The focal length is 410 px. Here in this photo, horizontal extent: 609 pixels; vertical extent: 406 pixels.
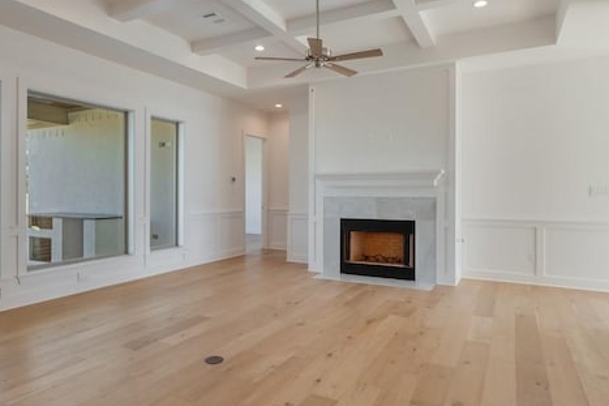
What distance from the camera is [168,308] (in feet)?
14.0

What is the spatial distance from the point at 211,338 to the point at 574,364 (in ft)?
8.95

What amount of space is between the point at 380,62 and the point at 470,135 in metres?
1.67

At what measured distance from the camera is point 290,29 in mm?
4886

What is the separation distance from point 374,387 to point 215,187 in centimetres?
524

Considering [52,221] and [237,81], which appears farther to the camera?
[237,81]

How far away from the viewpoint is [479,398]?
254cm

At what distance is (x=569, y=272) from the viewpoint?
18.1 feet

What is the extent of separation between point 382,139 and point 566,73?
2.45 metres

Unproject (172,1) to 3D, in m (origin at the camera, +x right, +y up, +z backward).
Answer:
(-1.35, 2.05, -4.03)

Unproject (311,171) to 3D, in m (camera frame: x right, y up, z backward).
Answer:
(0.09, 0.50, -6.47)

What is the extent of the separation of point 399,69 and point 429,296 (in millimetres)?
3095

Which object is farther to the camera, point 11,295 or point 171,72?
point 171,72

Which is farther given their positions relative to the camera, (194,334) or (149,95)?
(149,95)

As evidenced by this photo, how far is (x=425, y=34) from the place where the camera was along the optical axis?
5.04m

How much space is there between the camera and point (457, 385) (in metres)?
2.70

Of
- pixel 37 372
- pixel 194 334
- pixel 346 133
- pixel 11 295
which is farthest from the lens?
pixel 346 133

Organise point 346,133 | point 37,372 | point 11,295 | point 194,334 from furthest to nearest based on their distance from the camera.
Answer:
point 346,133 > point 11,295 > point 194,334 > point 37,372

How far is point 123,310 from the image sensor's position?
4.22 metres

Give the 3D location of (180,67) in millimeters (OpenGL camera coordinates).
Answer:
(-1726, 1885, -5528)

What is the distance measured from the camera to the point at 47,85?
4458mm

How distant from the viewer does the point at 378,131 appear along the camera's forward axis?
601cm

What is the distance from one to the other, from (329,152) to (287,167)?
91.7 inches
